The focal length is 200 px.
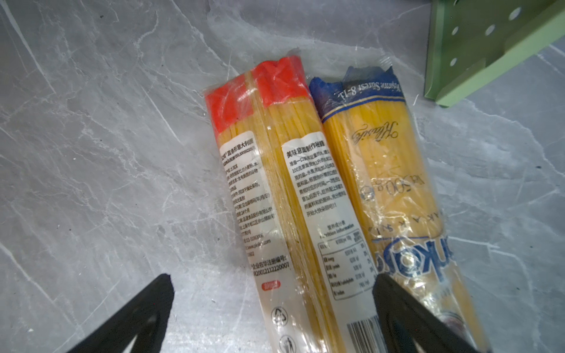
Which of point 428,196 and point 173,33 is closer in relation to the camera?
point 428,196

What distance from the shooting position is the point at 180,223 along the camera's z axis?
6.30 inches

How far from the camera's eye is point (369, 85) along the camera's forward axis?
0.468 feet

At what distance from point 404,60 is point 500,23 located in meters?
0.063

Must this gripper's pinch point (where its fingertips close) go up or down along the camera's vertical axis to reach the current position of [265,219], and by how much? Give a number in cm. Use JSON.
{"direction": "up", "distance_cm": 2.1}

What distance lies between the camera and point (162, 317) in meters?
0.085

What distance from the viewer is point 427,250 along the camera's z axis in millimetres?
124

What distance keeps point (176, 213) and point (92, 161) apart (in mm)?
86

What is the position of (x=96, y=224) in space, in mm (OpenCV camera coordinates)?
(-143, 41, 160)

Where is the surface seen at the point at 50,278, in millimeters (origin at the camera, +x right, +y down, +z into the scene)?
(-173, 78, 153)

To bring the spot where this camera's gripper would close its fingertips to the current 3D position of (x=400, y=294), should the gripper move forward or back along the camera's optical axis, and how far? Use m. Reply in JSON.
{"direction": "back", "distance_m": 0.017}

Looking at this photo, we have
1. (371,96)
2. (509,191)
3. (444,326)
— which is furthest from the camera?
(509,191)

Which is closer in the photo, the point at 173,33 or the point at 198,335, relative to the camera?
the point at 198,335

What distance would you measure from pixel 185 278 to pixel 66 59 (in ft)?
0.725

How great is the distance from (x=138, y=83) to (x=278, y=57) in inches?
5.15

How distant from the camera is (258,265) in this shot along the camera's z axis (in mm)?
129

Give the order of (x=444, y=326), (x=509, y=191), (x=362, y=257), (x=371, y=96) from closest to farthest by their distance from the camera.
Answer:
(x=444, y=326) < (x=362, y=257) < (x=371, y=96) < (x=509, y=191)

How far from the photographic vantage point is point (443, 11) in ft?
0.619

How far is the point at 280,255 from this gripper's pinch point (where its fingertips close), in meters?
0.031

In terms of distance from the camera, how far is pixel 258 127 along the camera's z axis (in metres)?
0.141

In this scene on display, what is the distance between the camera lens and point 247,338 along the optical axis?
0.145 m

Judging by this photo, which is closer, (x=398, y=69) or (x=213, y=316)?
(x=213, y=316)

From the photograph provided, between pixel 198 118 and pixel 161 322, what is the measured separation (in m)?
0.140

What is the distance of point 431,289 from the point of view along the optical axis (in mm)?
120

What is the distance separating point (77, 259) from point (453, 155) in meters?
0.318

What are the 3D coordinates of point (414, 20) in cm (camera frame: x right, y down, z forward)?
(13.8, -13.9, 19.6)

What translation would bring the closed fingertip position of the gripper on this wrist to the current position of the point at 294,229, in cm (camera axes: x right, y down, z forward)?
(1.3, -1.6, 3.0)
